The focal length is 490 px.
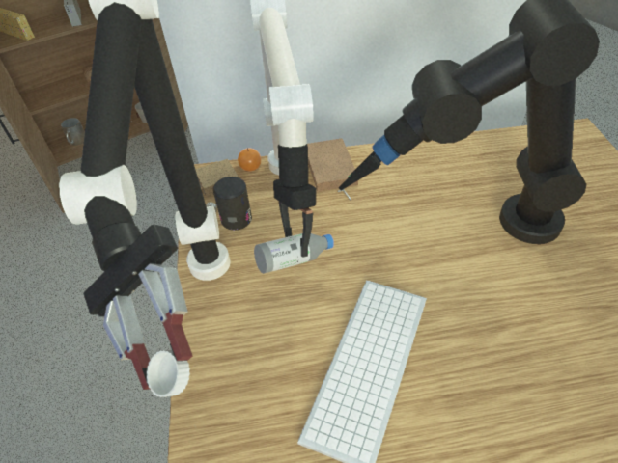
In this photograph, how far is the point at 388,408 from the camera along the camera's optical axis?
33.18 inches

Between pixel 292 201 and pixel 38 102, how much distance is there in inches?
76.61

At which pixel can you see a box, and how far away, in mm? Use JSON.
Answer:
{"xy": [329, 164], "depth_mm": 1268}

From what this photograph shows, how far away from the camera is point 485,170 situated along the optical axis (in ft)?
4.17

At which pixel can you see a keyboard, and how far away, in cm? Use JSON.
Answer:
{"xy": [364, 376], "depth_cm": 88.2}

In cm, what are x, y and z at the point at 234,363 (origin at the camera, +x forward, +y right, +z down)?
(93.2, -14.0, 24.9)

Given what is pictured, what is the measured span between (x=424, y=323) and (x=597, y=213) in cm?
54.6

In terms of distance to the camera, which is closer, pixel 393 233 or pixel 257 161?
pixel 393 233

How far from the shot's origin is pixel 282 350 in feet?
3.10

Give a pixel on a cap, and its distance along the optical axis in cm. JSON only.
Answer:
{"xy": [167, 374], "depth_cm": 54.7}

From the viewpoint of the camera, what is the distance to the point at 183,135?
82.2 cm

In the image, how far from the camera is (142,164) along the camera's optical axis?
2474 mm

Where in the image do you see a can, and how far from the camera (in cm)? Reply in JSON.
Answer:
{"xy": [233, 203], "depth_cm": 109.6}

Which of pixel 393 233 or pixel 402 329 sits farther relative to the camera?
pixel 393 233

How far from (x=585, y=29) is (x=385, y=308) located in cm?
59.1

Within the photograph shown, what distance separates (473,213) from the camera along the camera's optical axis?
3.828ft

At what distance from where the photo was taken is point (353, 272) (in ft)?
3.49

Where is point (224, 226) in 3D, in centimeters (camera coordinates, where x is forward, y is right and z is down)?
(116.3, -19.7, -1.2)

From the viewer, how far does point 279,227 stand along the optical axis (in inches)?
45.89

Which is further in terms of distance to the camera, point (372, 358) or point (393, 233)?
point (393, 233)

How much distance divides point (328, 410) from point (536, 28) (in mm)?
718
